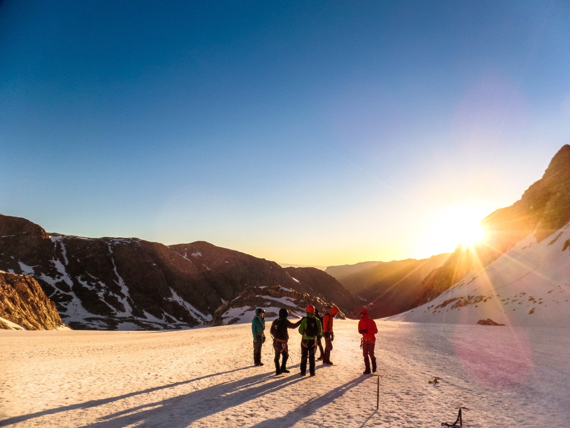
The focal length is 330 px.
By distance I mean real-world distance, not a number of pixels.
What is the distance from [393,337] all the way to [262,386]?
15739mm

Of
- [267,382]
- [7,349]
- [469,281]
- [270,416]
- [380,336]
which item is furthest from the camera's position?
[469,281]

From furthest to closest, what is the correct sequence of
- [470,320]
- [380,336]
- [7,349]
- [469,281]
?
[469,281] → [470,320] → [380,336] → [7,349]

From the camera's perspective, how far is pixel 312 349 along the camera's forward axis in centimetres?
1116

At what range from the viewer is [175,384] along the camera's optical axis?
10164mm

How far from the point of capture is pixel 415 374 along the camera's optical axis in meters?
11.6

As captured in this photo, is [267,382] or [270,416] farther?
[267,382]

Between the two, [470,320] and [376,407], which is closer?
[376,407]

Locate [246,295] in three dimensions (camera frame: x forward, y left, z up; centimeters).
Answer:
(7100, 818, -1743)

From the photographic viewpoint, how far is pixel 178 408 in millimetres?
8000

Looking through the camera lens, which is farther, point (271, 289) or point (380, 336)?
point (271, 289)

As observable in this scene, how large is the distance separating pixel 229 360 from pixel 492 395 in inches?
379

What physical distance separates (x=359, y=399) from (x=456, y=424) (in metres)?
2.37

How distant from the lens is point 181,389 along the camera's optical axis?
9648mm

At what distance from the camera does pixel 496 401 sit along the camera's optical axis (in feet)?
28.5

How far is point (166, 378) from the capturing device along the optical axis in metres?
10.9

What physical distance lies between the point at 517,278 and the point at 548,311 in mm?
14879

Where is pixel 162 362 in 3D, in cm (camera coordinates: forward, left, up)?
(1372, 506, -612)

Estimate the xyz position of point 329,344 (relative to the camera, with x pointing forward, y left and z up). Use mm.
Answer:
(13227, -1771, -5180)

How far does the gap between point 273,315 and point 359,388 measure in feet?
154

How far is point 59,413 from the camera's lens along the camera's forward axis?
25.2ft

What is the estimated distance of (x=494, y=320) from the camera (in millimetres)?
41750

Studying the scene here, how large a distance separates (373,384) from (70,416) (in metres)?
8.05
